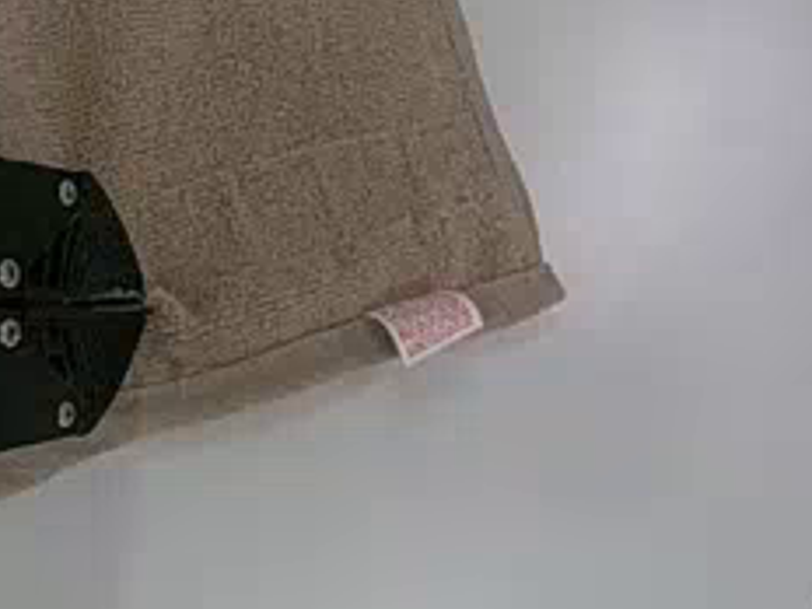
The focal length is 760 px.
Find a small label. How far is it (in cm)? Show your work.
Position in the image: (428, 323)
Edges: (417, 298), (442, 348)
Size in pixels = √((442 − 417)² + (348 − 298)²) = 56 px
Real size ≈ 1.8 cm
Depth = focal length × real size / size in pixels = 760 × 1.8 / 56 = 24.4 cm
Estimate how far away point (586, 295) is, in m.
0.27
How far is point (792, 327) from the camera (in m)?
0.30
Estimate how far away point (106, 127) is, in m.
0.22
